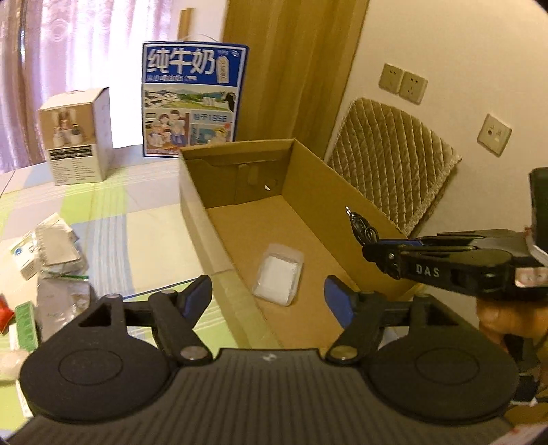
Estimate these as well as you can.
Please determine how far apart the chair cushion at (390,161) and the spot at (216,21) are. [cm]
59.8 cm.

Checking: how far is the spot at (69,194) from my camera right now (cm)?
38.3 cm.

What's farther from the viewpoint: the chair cushion at (390,161) or the floss pick case at (279,274)?
The chair cushion.

Camera-wise, the milk carton at (194,103) or the worktop at (137,219), which is closer?
The worktop.

How far is the cardboard box at (319,192) from me, looking through this camera (cm)?
41.7 cm.

